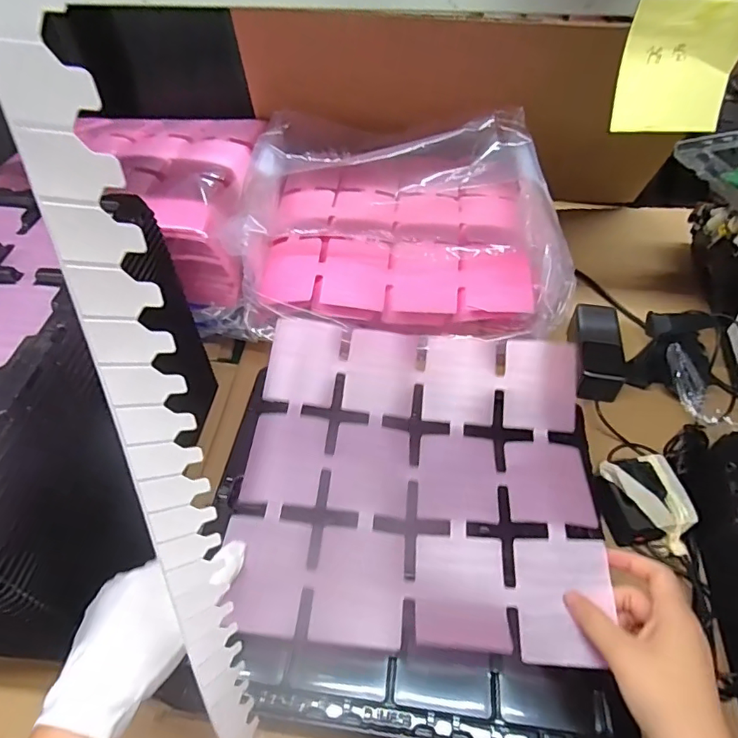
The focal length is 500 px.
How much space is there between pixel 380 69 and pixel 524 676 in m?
0.843

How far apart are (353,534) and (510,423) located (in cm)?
19.5

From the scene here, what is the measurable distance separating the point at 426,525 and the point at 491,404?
0.144m

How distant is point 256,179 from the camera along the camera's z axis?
60.6 centimetres

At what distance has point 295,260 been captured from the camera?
0.591 meters

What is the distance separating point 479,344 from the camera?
53.0cm

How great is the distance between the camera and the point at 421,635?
0.386 m

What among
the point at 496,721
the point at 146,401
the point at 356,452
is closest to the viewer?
the point at 146,401

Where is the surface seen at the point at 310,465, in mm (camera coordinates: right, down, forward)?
(-55, 91, 476)

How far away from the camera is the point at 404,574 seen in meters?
0.424

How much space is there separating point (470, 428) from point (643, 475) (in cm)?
18.2

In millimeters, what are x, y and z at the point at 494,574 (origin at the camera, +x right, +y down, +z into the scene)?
(105, 171, 419)

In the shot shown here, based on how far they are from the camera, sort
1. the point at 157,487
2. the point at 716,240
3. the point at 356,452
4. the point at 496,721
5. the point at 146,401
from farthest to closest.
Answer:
the point at 716,240
the point at 356,452
the point at 496,721
the point at 157,487
the point at 146,401

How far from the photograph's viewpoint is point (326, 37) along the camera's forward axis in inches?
29.74

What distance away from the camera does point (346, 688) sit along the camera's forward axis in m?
0.387

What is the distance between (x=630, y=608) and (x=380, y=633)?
0.192m

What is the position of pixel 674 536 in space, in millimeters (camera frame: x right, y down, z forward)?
(300, 164, 493)

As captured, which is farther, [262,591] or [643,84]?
[262,591]

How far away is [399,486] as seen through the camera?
46.8 cm

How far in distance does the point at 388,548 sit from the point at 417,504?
0.153 ft

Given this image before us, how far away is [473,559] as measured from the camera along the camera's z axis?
42.7 cm

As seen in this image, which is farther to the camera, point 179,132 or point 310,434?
point 179,132

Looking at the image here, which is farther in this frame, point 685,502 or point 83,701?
point 685,502
